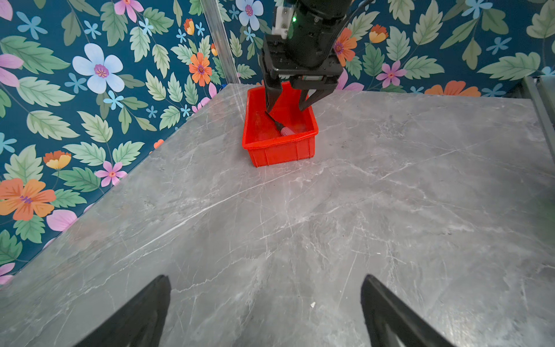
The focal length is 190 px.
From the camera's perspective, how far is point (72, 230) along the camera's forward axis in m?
0.373

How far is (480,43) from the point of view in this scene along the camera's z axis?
1.189 ft

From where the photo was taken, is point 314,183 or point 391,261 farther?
point 314,183

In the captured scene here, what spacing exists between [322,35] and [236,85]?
48.6cm

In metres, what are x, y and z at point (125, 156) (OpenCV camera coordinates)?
(-0.364, -0.038, 0.484)

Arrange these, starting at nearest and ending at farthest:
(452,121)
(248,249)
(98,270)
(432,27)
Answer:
(248,249) → (98,270) → (452,121) → (432,27)

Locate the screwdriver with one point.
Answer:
(283, 131)

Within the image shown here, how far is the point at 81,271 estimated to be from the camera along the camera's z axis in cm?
30.8

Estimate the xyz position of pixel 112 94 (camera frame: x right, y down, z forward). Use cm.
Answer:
(-36.1, -16.8, 44.0)

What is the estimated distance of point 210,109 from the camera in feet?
1.892

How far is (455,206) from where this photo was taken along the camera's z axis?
10.05 inches

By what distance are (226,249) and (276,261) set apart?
7.7 cm

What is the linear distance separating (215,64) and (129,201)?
487mm

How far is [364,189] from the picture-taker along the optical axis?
30.0cm

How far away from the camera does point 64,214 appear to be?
16.12 inches

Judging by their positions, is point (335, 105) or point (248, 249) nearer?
point (248, 249)

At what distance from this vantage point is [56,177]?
1.281 feet

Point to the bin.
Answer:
[282,153]

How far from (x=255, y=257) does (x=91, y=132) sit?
1.467ft
